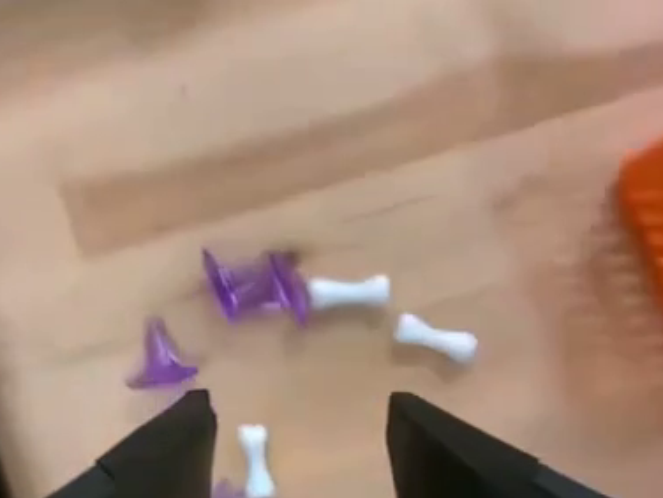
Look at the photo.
Q1. After the wrist spins the camera half a turn around its viewing axis, where would the small white bone at pixel (332, 292) be relative to the purple witch hat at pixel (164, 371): left or right?
A1. Left

Q2. If the purple witch hat were dragged vertically to the bottom of the photo, would the bottom-left quarter contain it?
A2. Yes

